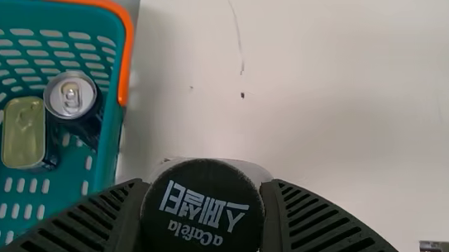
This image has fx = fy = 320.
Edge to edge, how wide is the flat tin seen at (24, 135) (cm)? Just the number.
5.8
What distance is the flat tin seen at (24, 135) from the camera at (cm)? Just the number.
43.0
